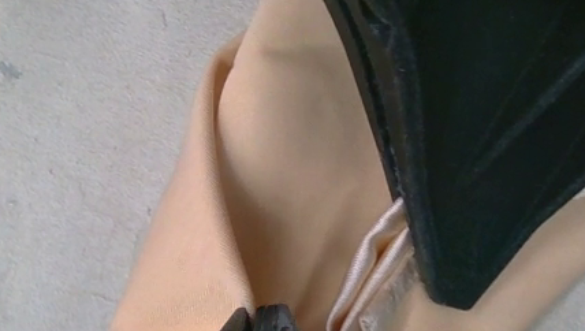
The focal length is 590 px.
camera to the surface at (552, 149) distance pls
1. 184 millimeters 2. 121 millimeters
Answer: 2. 121 millimeters
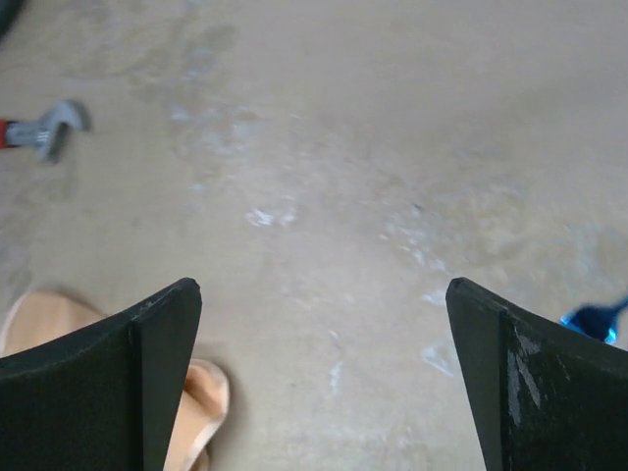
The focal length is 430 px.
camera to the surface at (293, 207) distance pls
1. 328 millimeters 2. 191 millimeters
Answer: 1. 328 millimeters
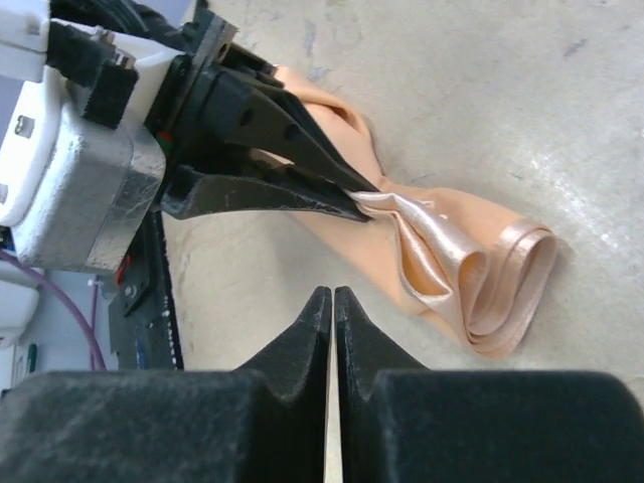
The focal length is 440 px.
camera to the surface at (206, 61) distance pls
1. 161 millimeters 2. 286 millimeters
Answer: 1. 161 millimeters
